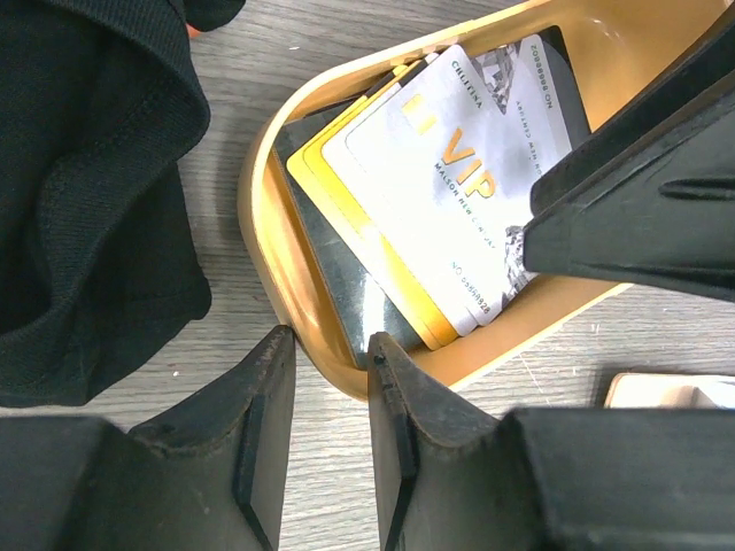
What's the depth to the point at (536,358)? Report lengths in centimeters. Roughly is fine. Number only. 22
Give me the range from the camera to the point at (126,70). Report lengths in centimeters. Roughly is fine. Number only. 12
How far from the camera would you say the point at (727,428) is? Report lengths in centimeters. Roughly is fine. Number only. 4
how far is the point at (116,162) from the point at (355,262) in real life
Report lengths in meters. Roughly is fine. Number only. 0.08
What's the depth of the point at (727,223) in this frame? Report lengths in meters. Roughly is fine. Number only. 0.11
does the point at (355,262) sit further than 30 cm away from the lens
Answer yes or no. no
